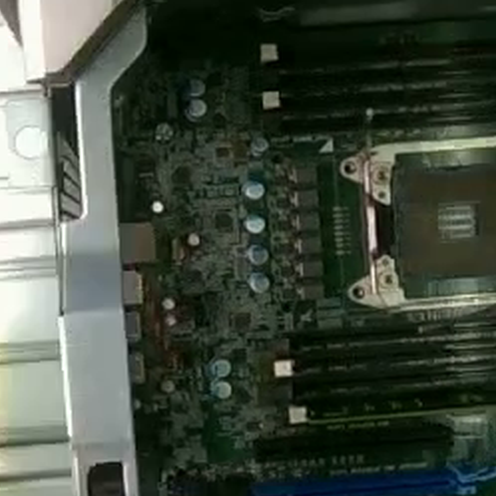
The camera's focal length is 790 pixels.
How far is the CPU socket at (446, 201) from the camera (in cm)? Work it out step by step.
True span ≈ 7.3 cm
Edge pixels: (442, 141), (453, 302)
Span in pixels = √((453 - 442)² + (302 - 141)²) = 161 px
Depth = focal length · true span / span in pixels = 790 · 7.3 / 161 = 35.8 cm
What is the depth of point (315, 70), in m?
0.351
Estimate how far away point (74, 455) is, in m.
0.205
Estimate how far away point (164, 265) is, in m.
0.353
